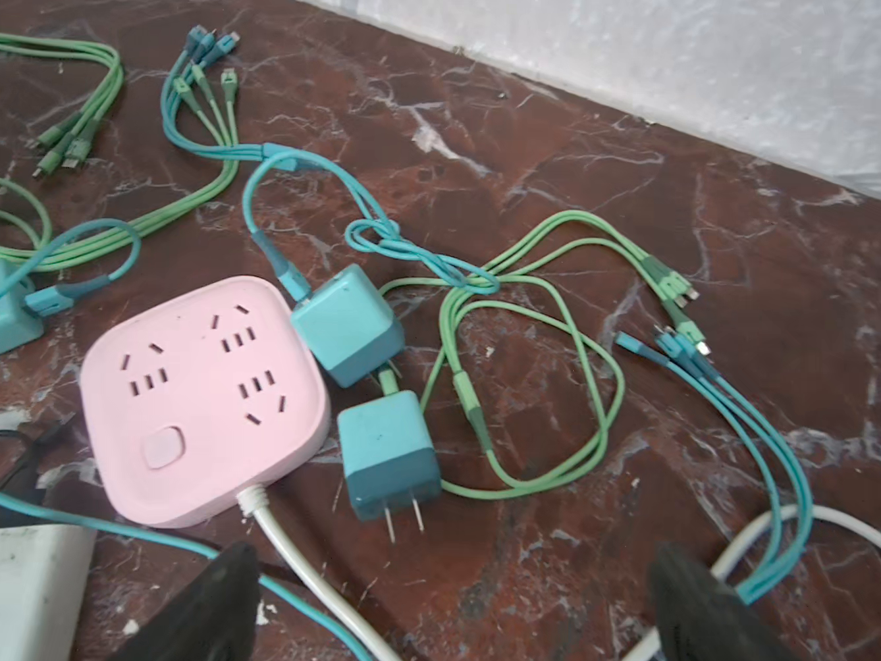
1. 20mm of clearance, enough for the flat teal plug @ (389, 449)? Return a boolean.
False
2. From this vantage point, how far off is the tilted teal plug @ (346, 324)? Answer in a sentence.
I'd say 219mm.
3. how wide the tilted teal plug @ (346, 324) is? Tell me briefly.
43mm wide.
